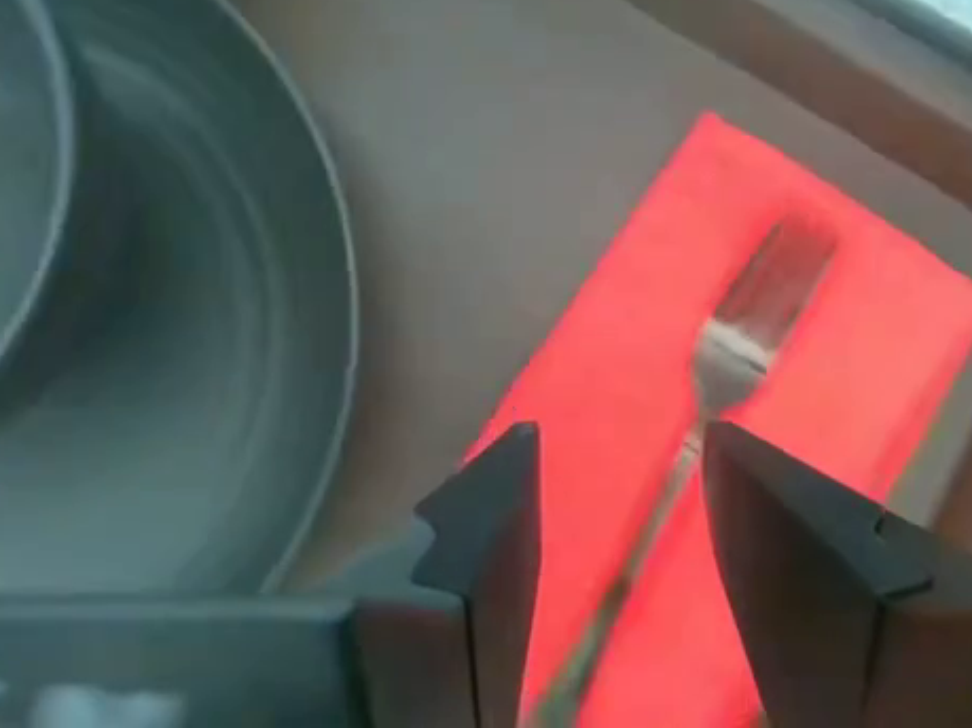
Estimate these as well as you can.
the napkin at x=846, y=401 left-right relation to gripper: right
jaw tip to the fork at x=746, y=329 distance (centimeters): 14.2
the napkin at x=846, y=401 ahead of fingertips along the approach axis (centimeters): 11.8
